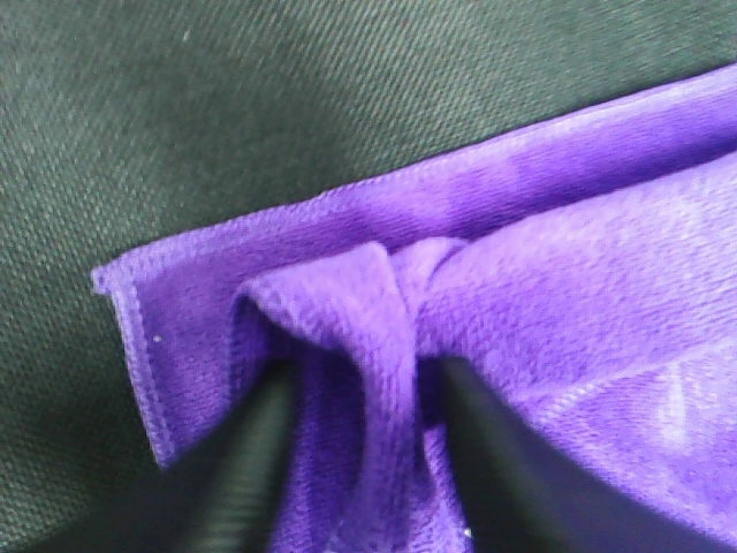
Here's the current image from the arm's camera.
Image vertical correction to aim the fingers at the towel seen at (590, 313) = up
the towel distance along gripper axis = 8 millimeters
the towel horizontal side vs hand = right
